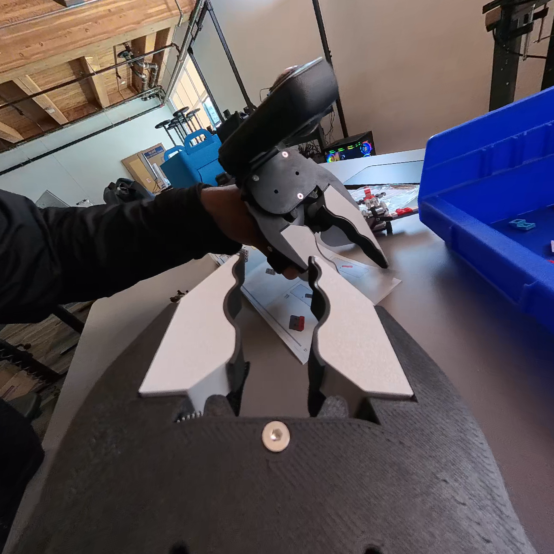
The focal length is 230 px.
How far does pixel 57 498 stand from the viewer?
4.4cm

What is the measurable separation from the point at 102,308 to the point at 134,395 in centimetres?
57.7

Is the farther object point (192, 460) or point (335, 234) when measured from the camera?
point (335, 234)

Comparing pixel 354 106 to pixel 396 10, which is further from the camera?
pixel 354 106

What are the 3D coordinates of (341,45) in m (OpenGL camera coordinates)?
(0.670, 2.414, -2.427)

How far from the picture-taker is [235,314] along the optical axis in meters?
0.110

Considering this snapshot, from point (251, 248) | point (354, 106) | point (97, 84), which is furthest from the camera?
point (97, 84)

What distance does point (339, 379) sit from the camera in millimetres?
67

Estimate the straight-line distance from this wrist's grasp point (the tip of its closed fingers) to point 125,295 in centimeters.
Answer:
50.7

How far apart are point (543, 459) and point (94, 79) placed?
7.265 m

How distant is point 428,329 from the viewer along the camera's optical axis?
0.180 metres

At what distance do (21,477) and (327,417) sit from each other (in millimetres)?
336

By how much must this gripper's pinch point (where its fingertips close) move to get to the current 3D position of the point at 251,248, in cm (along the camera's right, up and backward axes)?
(-4.4, 3.6, -25.4)

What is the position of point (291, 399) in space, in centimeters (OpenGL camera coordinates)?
(1.2, -9.5, -18.1)

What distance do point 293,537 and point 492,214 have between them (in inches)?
12.09

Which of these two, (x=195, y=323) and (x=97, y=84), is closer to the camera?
(x=195, y=323)

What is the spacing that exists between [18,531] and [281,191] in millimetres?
350

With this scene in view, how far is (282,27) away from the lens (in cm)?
269.2

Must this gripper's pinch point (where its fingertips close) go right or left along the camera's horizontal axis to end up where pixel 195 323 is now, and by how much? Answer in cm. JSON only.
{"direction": "left", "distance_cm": 2.8}

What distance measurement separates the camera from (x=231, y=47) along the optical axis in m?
3.401

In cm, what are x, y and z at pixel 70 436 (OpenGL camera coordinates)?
(-4.7, -3.6, -5.3)

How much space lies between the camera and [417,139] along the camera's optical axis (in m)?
2.403

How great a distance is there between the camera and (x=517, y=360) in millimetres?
142

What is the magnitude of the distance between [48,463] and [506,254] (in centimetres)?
42.5

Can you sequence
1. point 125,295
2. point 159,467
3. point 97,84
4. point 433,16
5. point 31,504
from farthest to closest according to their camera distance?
1. point 97,84
2. point 433,16
3. point 125,295
4. point 31,504
5. point 159,467

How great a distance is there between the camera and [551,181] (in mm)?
213

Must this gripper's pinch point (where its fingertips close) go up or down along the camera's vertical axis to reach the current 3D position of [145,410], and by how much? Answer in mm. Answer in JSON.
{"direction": "down", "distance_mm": 48}
